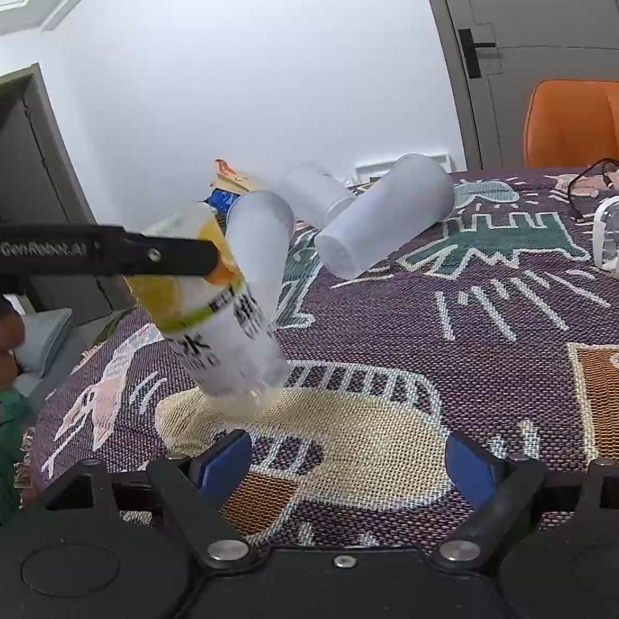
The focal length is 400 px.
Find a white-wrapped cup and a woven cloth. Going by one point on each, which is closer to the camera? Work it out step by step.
White-wrapped cup: pixel (414, 196), depth: about 37.0 cm
Woven cloth: pixel (491, 330), depth: about 25.4 cm
Compare the depths: 25.4 < 37.0
Answer: woven cloth
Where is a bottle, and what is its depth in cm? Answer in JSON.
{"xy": [211, 320], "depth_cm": 20.1}
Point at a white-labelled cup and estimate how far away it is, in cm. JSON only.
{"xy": [311, 189], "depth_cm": 45.8}
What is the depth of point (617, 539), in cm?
5.0
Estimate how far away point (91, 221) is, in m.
2.286
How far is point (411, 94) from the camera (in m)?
1.488
